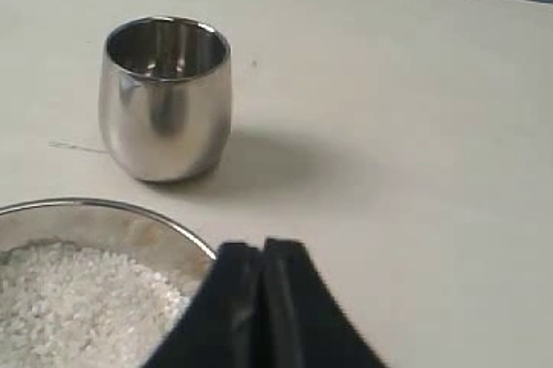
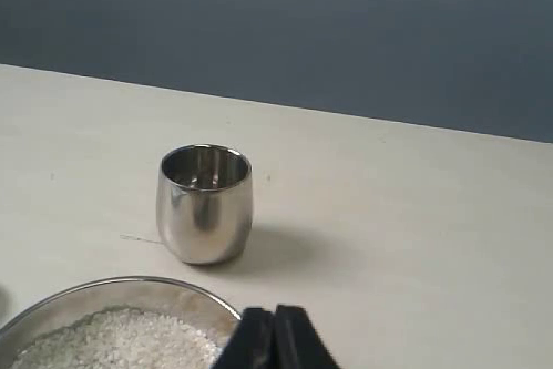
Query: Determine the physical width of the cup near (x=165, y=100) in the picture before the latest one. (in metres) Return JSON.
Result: {"estimate_m": 0.069}
